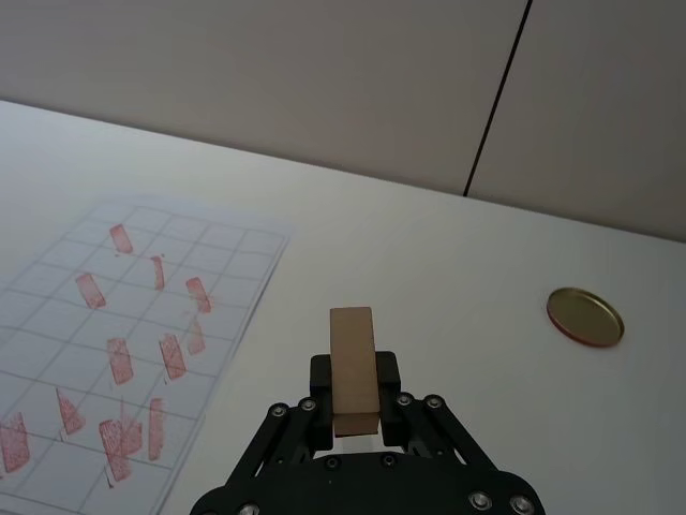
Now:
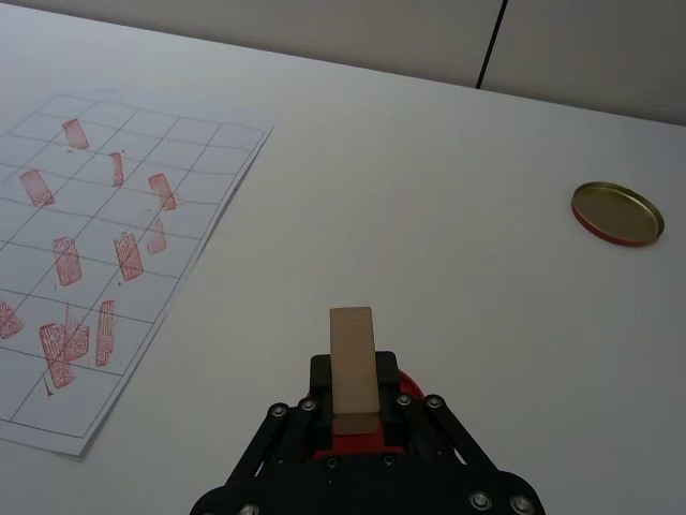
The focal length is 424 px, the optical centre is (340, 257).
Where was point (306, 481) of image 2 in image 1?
on the gripper
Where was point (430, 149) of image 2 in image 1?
[426, 255]
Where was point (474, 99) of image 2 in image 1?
[462, 207]
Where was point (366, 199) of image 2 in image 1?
[373, 302]
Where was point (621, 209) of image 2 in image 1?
[588, 313]
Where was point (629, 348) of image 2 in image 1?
[598, 441]
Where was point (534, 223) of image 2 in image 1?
[515, 325]
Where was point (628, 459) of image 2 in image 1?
out of view
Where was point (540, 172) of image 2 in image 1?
[520, 277]
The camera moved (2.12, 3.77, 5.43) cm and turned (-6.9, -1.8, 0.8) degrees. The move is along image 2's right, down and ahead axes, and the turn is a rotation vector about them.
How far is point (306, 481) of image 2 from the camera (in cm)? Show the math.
Match in image 1: it moves with the camera, so can't triangulate
Estimated depth ≈ 10.9 cm
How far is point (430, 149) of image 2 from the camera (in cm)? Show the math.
Match in image 1: (426, 255)
Lens distortion: small
With the camera's turn undone = (426, 255) rotated by (6.9, 1.8, -0.8) degrees = (440, 202)
Shift in y = 202 - 149 = 53 px
Pixels from centre = 202 - 257 = -55 px
Depth = (focal length × move down - pixels from centre × move ahead) / shift = (424 × 3.77 - (-55) × 5.43) / 53 = (1598.48 - (-298.65)) / 53 = 1897.13 / 53 = 35.8 cm
